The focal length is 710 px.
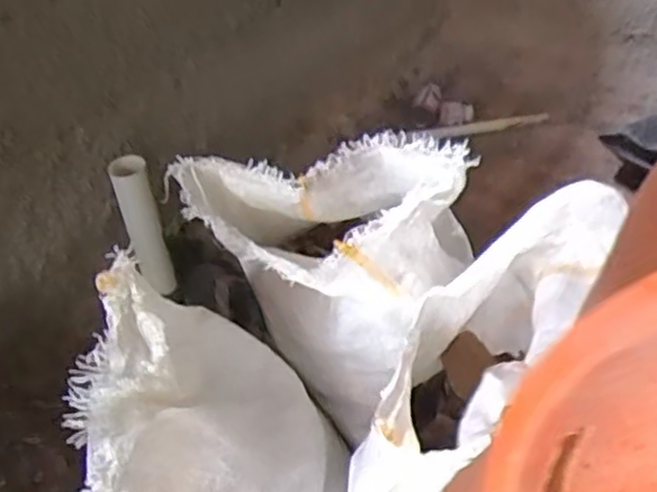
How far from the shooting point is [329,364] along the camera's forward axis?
910 millimetres

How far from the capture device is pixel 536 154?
1.638 metres

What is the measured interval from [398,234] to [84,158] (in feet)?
2.036

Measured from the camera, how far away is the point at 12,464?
101.2 cm

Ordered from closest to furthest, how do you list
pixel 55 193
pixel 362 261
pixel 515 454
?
1. pixel 515 454
2. pixel 362 261
3. pixel 55 193

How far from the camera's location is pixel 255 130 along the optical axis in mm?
1493

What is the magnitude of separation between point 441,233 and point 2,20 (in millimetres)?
663

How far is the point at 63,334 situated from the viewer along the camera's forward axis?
1187mm

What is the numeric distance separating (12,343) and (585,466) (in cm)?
95.0

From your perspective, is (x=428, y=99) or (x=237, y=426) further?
(x=428, y=99)

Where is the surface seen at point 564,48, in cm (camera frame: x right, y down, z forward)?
(56.2, -47.1, 170.2)

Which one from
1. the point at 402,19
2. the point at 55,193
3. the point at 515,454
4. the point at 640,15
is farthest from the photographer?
the point at 402,19

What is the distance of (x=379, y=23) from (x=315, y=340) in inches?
39.64

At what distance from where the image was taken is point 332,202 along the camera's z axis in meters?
0.862

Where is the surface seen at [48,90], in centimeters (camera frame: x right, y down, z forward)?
(-41.4, -23.1, 105.3)

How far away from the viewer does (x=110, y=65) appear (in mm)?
1112

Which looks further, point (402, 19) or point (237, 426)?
point (402, 19)

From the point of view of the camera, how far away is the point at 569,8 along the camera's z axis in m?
1.685

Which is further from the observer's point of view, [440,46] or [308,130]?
[440,46]

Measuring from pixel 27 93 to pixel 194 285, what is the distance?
48.5 centimetres

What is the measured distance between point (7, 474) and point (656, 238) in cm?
95.5

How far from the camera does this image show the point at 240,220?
2.944 feet

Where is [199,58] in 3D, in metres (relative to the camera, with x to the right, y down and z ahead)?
(-0.221, -0.322, 1.222)
